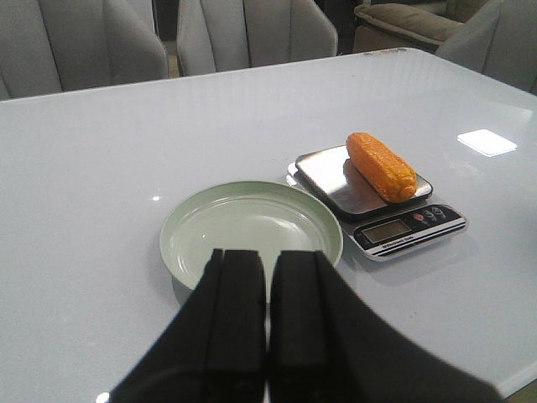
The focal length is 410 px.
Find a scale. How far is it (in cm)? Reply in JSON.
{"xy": [387, 230], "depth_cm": 46.7}
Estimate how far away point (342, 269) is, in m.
0.448
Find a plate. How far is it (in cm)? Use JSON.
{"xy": [269, 218], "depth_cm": 50.4}
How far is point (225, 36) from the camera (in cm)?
119.6
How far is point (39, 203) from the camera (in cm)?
52.9
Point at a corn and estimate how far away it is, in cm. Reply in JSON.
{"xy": [384, 170], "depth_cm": 47.9}
